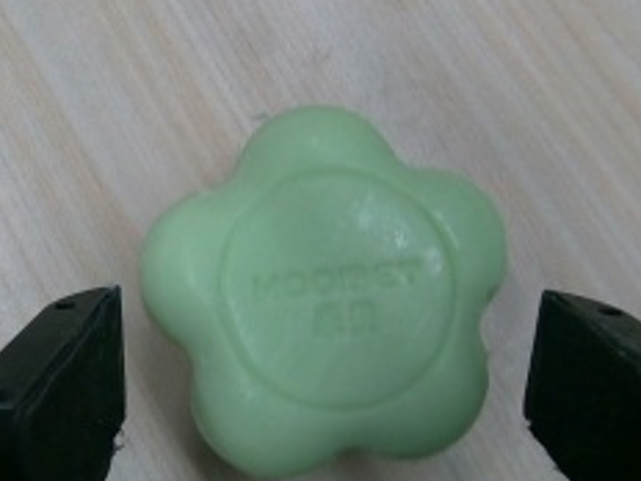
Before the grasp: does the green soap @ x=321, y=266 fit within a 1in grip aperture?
nope
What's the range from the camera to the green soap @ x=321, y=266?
9.6cm from the camera.
